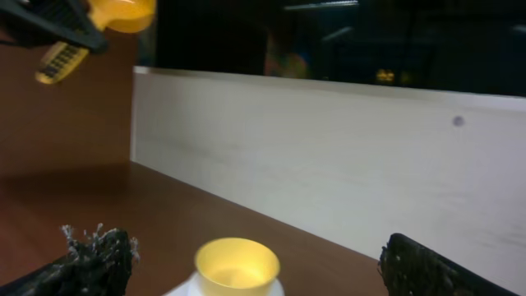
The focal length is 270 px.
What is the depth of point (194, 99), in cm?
89.6
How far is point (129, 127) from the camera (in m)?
1.07
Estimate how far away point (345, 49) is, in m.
0.65
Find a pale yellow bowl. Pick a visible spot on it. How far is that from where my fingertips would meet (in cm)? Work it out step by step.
Where the fingertips would meet: pixel (260, 245), depth ≈ 9.5 cm
Pale yellow bowl: pixel (236, 263), depth ≈ 43.5 cm
Forward = object depth − fingertip depth = 43.5 − 9.5 = 34.0 cm
Right of the fingertips ≈ -4.0 cm
Down from the fingertips ≈ 15.4 cm
Total distance = √(forward² + right² + down²) = √(34.0² + (-4.0)² + 15.4²) = 37.5 cm
